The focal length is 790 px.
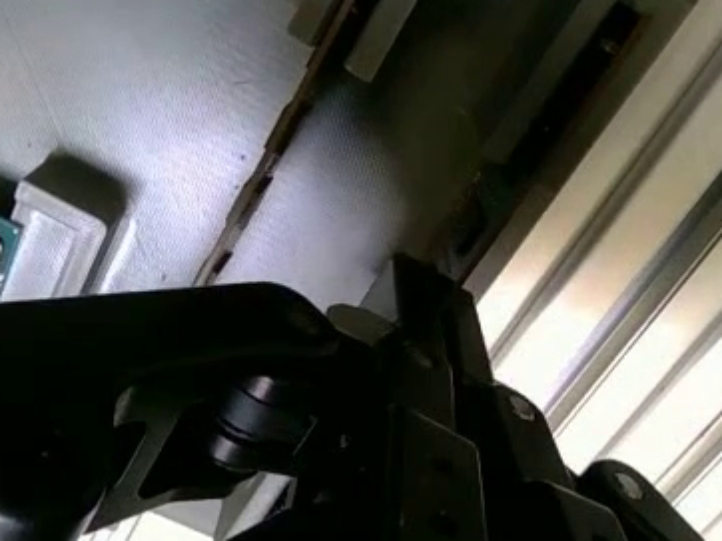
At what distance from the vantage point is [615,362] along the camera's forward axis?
0.178m

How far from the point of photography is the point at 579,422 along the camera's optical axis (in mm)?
185

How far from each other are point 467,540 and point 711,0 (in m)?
0.115

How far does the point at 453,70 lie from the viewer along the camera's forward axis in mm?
148

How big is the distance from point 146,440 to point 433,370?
1.66 inches

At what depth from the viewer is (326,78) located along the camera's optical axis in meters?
0.149

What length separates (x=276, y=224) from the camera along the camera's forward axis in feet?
0.529

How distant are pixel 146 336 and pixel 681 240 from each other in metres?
0.118

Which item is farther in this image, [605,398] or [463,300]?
[605,398]

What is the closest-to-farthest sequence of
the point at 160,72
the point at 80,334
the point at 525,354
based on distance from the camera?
1. the point at 80,334
2. the point at 160,72
3. the point at 525,354

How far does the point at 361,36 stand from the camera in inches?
5.43

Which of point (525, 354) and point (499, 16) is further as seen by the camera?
point (525, 354)

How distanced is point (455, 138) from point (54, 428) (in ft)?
0.327

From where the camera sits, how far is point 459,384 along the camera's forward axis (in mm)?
120

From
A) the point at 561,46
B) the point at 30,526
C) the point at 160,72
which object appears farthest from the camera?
the point at 160,72

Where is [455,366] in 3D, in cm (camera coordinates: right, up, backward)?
(1.5, -1.5, -12.4)

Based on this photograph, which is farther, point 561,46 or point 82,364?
point 561,46

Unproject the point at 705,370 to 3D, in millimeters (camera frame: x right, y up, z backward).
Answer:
(79, -23, -178)

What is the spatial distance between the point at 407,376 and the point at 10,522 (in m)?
0.057

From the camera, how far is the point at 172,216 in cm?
16.1

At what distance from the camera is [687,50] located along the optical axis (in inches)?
5.87

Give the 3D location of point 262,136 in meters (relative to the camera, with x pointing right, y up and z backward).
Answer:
(-0.019, 0.025, -0.154)

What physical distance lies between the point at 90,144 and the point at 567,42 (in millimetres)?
90
